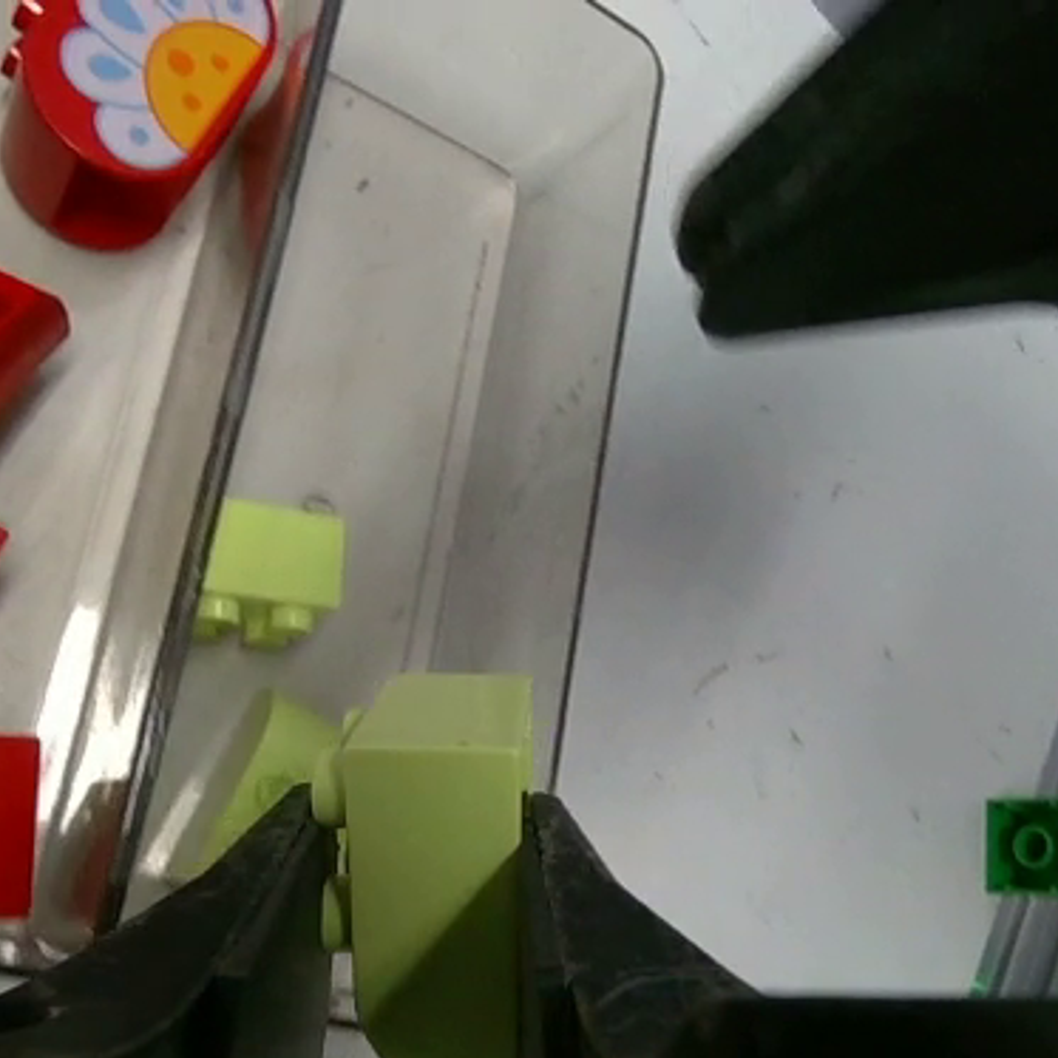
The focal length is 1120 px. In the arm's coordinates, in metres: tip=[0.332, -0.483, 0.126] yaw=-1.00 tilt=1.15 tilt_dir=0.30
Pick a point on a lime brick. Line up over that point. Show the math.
Lime brick: at (435, 940)
Spot straight below the gripper: (190, 851)
Offset right in the picture ≈ -0.009 m, ignoring height (the point only appears right of the landing spot because of the viewpoint)
Offset up in the picture ≈ -0.017 m
Picture right, in the arm's axes = (cos(yaw), sin(yaw)) = (cos(-1.00), sin(-1.00)) = (0.540, -0.841)
Picture up, in the arm's axes = (-sin(yaw), cos(yaw)) = (0.841, 0.540)
Move = offset right × picture right + offset up × picture up = -0.009 × (0.540, -0.841) + (-0.017) × (0.841, 0.540) = (-0.019, -0.002) m
New position = tip + move = (0.332, -0.483) + (-0.019, -0.002) = (0.313, -0.485) m
Distance to move = √((-0.019)² + (-0.002)²) = 0.019 m
Lined up before moving (within 0.02 m)? 0.019 < 0.02, so yes
